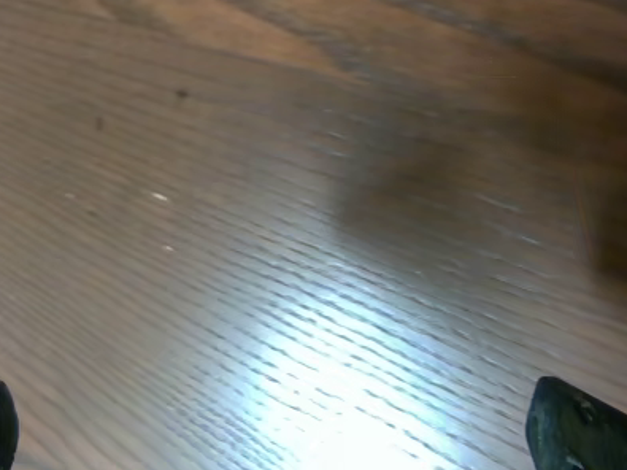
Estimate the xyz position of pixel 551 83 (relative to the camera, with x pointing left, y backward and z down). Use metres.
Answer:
(-0.056, -0.128, -0.036)

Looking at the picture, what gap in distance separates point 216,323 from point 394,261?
65mm

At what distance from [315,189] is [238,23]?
0.058 m

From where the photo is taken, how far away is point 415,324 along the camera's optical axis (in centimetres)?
14.6

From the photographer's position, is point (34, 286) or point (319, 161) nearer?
point (319, 161)

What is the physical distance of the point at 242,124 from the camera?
0.162 meters

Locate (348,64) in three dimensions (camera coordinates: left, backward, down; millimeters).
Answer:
(-9, -147, -48)

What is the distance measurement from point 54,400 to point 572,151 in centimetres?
21.0

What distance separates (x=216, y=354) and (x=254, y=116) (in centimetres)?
8.0

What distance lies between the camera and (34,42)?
196mm

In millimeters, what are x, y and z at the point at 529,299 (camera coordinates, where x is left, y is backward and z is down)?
(-54, -134, 16)

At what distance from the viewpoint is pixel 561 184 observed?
0.129 m

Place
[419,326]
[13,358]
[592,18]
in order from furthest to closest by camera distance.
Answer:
[13,358] > [419,326] > [592,18]

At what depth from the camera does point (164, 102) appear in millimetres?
173

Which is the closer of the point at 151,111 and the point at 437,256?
the point at 437,256

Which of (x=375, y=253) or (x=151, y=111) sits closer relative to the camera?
(x=375, y=253)

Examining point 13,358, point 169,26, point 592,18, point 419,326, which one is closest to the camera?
point 592,18

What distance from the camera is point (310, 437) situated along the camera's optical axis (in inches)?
6.39

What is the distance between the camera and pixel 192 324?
177 mm

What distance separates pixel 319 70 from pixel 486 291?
77 mm

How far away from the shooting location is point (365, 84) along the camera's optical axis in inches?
5.72

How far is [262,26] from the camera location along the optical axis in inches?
6.14

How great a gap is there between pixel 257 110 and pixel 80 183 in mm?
82
